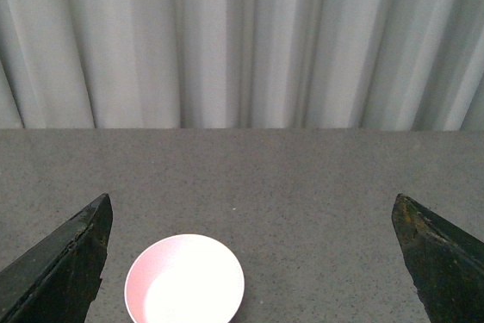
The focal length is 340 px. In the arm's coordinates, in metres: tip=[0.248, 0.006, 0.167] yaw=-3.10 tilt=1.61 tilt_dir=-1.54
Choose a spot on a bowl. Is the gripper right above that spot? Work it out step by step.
Bowl: pixel (183, 281)
Going straight down, the gripper lands: below the picture
Gap right in the picture ≈ -0.052 m
Gap up in the picture ≈ 0.190 m
Picture right, in the arm's axes = (cos(yaw), sin(yaw)) = (cos(-3.10), sin(-3.10)) = (-0.999, -0.042)
Picture up, in the arm's axes = (-sin(yaw), cos(yaw)) = (0.042, -0.999)
Move = gap right × picture right + gap up × picture up = -0.052 × (-0.999, -0.042) + 0.190 × (0.042, -0.999) = (0.060, -0.188) m
Goal = tip + move = (0.248, 0.006) + (0.060, -0.188) = (0.308, -0.182) m
Length of the move = √(0.060² + (-0.188)²) = 0.197 m
Lined up (within 0.02 m)? 0.197 ≥ 0.02, so no
